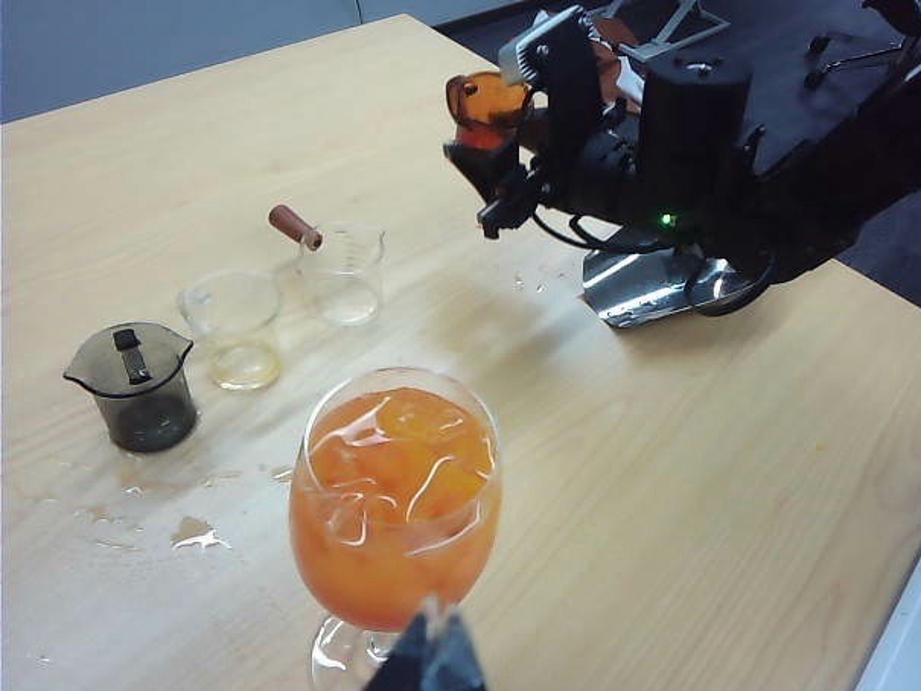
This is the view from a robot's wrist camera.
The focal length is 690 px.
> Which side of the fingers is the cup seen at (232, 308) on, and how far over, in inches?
Left 7.2 in
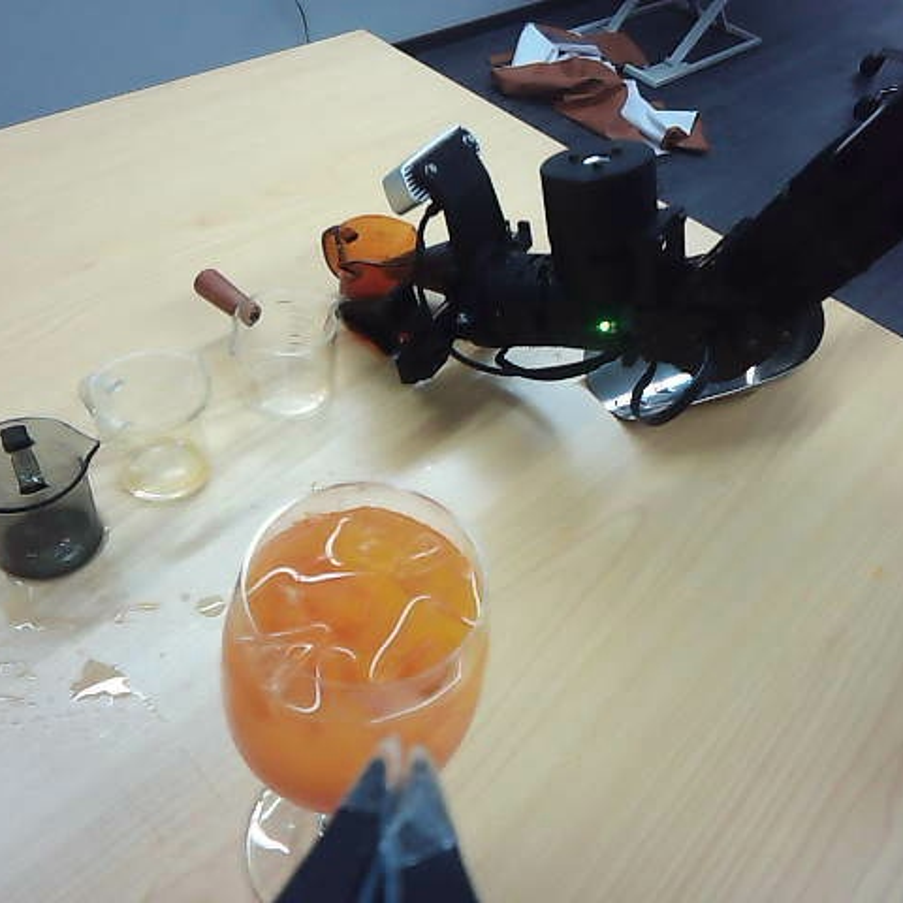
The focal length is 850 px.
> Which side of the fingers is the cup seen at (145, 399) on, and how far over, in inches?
Left 7.1 in
